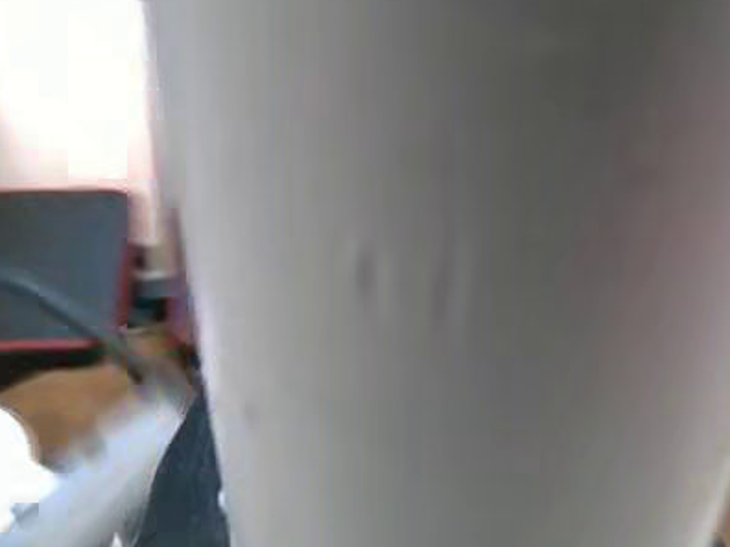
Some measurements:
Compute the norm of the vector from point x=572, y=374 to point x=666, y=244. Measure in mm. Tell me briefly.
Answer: Roughly 11 millimeters in a straight line.
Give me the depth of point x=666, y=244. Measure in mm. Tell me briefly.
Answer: The depth is 52 millimeters.
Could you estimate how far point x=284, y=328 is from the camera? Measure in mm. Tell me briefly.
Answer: Point x=284, y=328 sits about 58 millimeters away.
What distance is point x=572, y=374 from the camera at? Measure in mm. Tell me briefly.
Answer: Maybe 55 millimeters.
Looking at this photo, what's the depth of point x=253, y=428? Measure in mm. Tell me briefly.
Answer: 63 millimeters or so.
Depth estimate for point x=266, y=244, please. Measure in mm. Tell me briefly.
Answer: Close to 55 millimeters.
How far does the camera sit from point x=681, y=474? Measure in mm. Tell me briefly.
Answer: It's roughly 63 millimeters from the lens.
